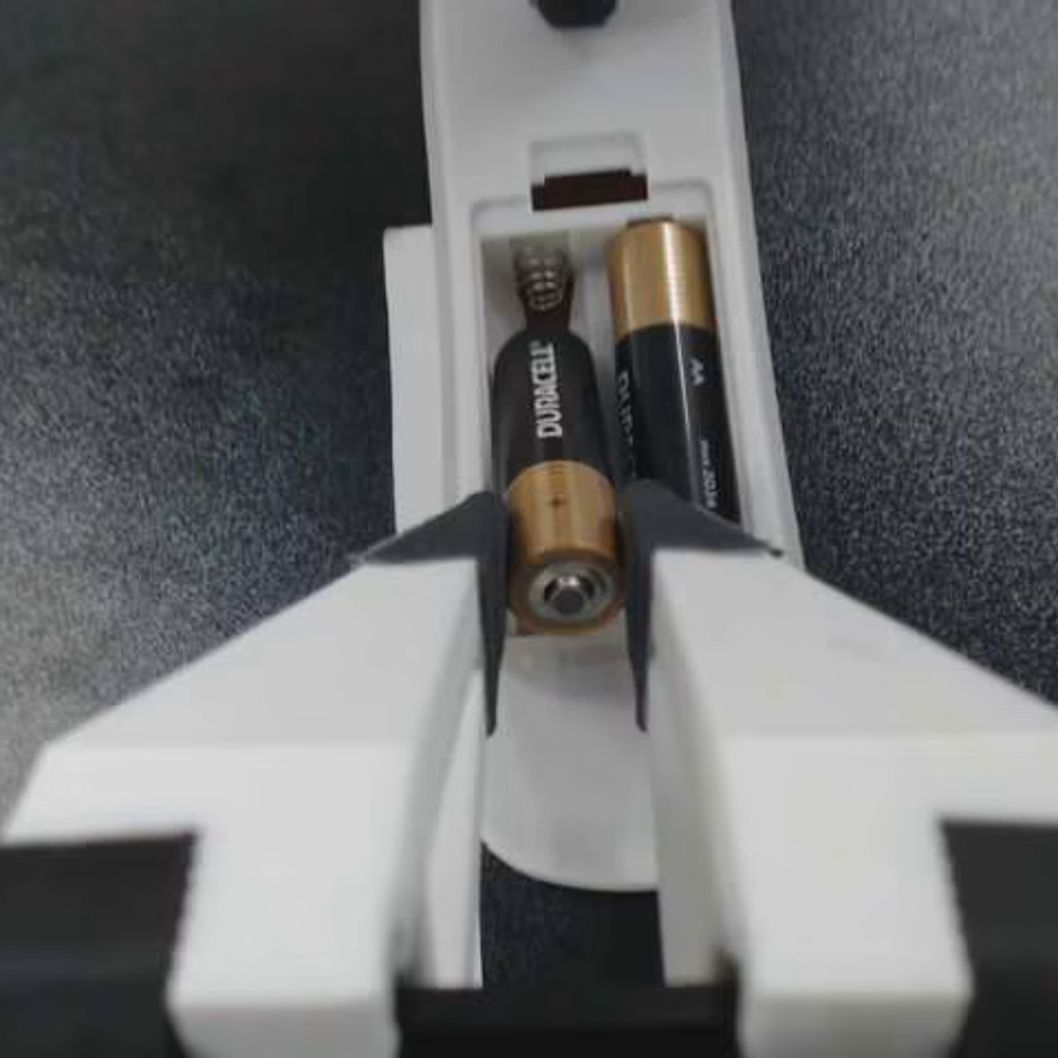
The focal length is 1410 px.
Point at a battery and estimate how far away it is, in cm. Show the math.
Pixel: (673, 424)
Edges: (615, 380), (718, 367)
Apparent size = √((718 - 615)² + (380 - 367)²) = 104 px
True size ≈ 1.4 cm
Distance = focal length × true size / apparent size = 1410 × 1.4 / 104 = 19.0 cm
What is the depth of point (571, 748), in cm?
16.8
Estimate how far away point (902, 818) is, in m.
0.063
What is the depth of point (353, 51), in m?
0.230
